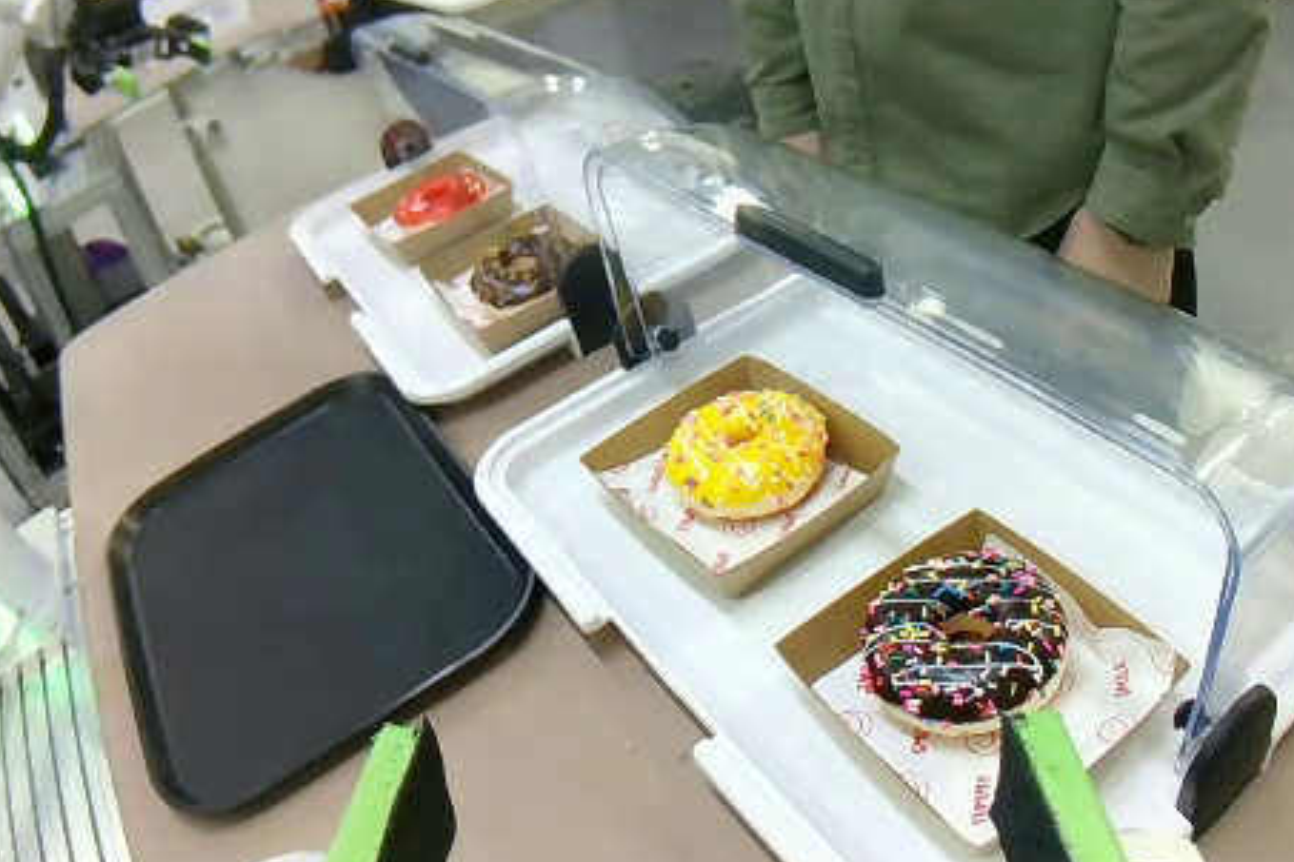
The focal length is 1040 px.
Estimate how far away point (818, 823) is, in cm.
41.8
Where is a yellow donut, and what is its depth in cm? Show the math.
Position in the image: (744, 452)
Edges: (666, 455), (824, 455)
Span in the image = 824 − 666 = 158 px
Real span ≈ 9.0 cm
Depth = focal length × real span ÷ span in the image = 1040 × 9.0 ÷ 158 = 59.2 cm
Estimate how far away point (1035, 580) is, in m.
0.452
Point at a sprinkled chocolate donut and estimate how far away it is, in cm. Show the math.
Position in the image: (966, 635)
Edges: (864, 671), (1062, 617)
Span in the image = √((1062 − 864)² + (671 − 617)²) = 205 px
Real span ≈ 9.0 cm
Depth = focal length × real span ÷ span in the image = 1040 × 9.0 ÷ 205 = 45.7 cm
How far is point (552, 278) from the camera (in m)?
0.781
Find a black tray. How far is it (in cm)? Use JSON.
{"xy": [312, 572], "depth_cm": 60.8}
